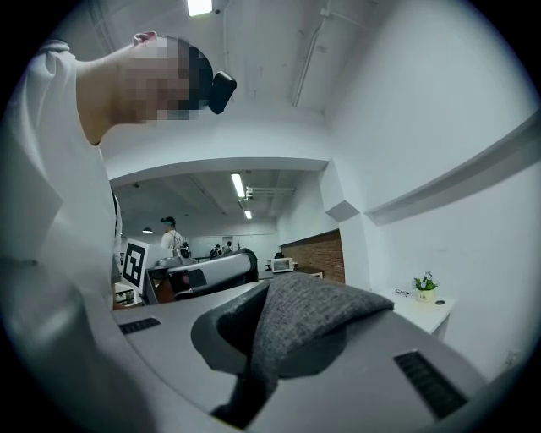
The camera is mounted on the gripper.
Pixel (297, 257) — depth?
=> 4.26 m.
Report the depth value at pixel (160, 200).
=> 4.55 m.
How much distance separates the camera from pixel (278, 134)?
=> 1.44 m.
What is the depth value of pixel (344, 230)?
=> 1.42 m.
how much further is pixel (276, 119) than pixel (211, 280) from the cam
=> 1.37 m.
Where along the depth axis is pixel (220, 128), counting from the camera?
=> 1.40 m.
How far from pixel (278, 134) is pixel (211, 280)?
=> 1.74 m.
